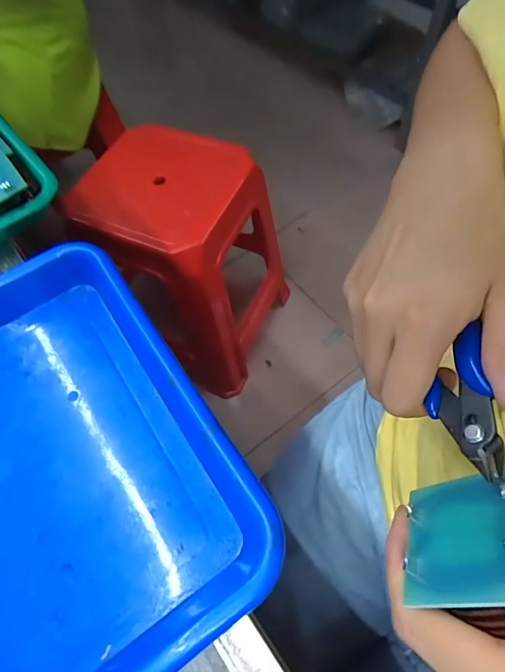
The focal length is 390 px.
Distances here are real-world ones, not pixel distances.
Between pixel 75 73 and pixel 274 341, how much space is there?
1039 mm

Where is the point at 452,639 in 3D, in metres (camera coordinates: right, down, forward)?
(0.062, 0.094, 0.119)

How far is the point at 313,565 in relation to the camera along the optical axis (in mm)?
329

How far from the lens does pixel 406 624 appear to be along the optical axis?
12.9 centimetres

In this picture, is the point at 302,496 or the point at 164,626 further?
the point at 302,496

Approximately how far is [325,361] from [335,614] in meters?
0.76

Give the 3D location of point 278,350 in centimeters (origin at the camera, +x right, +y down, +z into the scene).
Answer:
(7.3, 4.0, 108.9)

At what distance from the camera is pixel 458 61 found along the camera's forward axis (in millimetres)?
229

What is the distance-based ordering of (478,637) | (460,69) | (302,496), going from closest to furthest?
(478,637) < (460,69) < (302,496)

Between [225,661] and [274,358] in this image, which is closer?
[225,661]

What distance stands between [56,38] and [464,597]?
4.806ft

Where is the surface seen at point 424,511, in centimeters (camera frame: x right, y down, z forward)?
(6.8, 6.9, 15.2)

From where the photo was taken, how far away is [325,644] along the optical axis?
0.34 m

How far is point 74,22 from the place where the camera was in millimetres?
1022

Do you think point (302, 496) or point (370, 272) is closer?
point (370, 272)

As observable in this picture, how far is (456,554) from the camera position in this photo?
0.13 m

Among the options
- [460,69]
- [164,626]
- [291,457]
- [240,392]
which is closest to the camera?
[164,626]

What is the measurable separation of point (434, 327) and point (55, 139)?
3.478ft

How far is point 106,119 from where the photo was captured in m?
1.15

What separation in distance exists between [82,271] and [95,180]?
1.945ft

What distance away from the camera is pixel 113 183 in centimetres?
75.4

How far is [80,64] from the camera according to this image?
1.17 metres

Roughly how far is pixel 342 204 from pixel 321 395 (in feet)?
3.43
